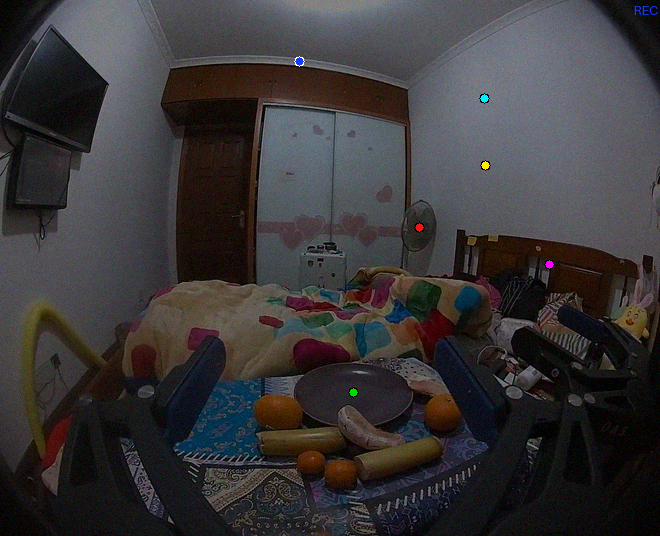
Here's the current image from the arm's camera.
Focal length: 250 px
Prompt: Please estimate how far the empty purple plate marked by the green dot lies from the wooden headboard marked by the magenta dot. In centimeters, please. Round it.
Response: 134 centimetres

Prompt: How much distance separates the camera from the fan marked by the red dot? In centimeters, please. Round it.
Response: 193 centimetres

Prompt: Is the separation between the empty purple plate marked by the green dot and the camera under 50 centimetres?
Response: Yes

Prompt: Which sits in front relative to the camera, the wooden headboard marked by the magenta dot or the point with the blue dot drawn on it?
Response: The wooden headboard marked by the magenta dot

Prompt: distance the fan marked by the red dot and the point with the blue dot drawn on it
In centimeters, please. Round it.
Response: 197 centimetres

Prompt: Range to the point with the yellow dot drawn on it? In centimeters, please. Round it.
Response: 144 centimetres

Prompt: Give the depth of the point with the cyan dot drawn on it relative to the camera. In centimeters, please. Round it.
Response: 130 centimetres

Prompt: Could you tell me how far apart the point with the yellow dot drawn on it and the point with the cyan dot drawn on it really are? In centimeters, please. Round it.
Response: 54 centimetres

